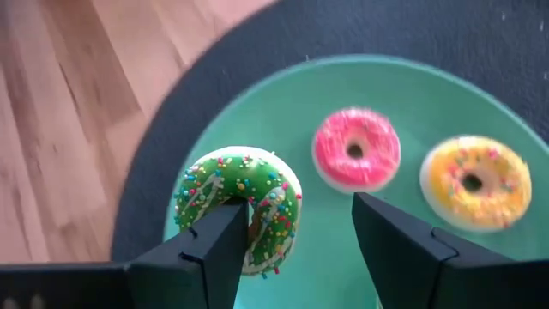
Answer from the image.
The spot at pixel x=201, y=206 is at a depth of 9.9 centimeters.
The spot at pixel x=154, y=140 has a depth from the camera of 19.5 centimeters.
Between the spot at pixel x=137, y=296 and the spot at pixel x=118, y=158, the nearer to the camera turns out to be the spot at pixel x=137, y=296.
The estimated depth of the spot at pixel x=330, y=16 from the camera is 21.7 centimeters.
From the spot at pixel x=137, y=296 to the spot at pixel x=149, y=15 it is 26.4 centimeters.
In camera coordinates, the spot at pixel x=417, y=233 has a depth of 7.0 centimeters.
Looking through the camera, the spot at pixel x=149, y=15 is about 24.0 centimeters away.
